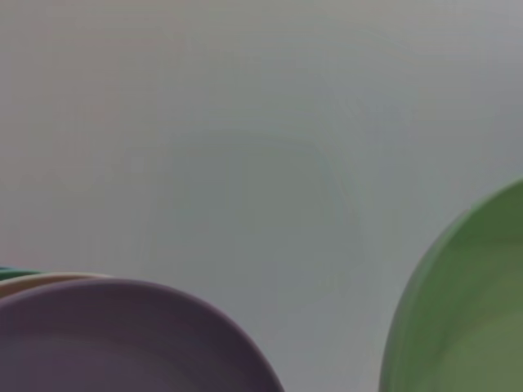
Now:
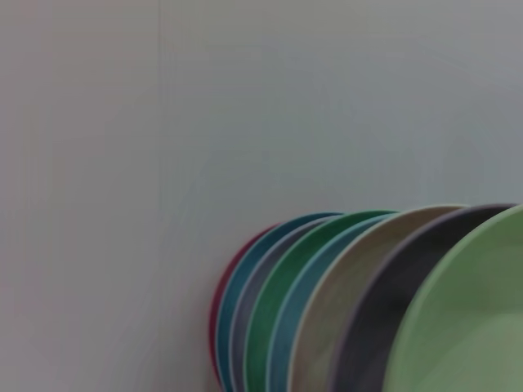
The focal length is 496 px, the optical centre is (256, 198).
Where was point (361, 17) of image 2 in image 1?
[56, 34]
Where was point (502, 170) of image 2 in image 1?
[208, 220]
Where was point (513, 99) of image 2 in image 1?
[222, 147]
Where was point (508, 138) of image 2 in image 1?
[216, 187]
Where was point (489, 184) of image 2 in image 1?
[194, 234]
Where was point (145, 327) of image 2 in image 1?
out of view
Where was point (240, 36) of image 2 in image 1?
out of view
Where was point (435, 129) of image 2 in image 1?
[140, 172]
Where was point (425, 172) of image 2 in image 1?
[126, 219]
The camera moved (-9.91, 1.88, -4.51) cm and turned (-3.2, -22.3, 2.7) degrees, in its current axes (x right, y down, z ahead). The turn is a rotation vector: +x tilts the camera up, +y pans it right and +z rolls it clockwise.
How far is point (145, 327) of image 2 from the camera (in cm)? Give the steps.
Same point in image 1: out of view, so can't triangulate
Depth by eye ≈ 43.0 cm
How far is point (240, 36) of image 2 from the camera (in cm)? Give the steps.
Same point in image 1: out of view, so can't triangulate
Depth by eye ≈ 45.1 cm
